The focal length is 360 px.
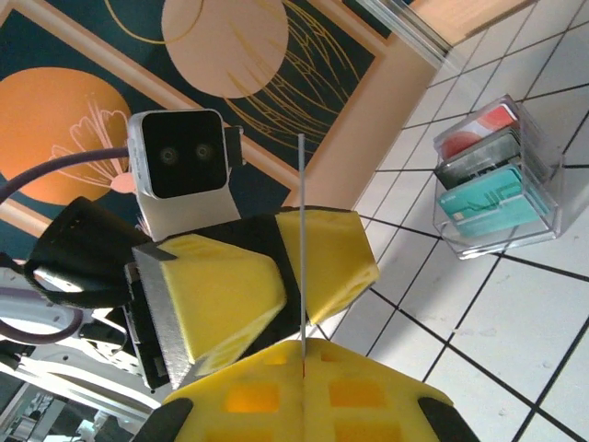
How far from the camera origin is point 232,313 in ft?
0.369

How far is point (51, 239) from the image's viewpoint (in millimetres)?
209

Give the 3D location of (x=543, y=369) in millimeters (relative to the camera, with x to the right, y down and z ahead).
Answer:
(179, 104, 259)

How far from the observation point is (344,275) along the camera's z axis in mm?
139

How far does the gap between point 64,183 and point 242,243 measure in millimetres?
657

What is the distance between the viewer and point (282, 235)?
0.169 meters

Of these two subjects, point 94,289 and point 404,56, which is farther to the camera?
point 404,56

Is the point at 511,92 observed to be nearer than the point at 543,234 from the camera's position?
No

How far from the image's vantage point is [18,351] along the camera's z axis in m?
0.405

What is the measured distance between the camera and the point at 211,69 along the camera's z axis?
73.2 centimetres

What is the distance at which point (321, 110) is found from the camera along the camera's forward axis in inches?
30.97

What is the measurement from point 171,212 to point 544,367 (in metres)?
0.277

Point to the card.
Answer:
(302, 231)

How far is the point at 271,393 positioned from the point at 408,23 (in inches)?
34.62

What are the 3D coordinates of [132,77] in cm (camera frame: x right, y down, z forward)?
(-31.0, -28.3, 69.4)

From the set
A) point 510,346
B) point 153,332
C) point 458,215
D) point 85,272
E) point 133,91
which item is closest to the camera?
point 153,332

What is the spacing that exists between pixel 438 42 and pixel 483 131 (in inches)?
21.52

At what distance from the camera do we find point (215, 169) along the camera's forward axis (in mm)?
195
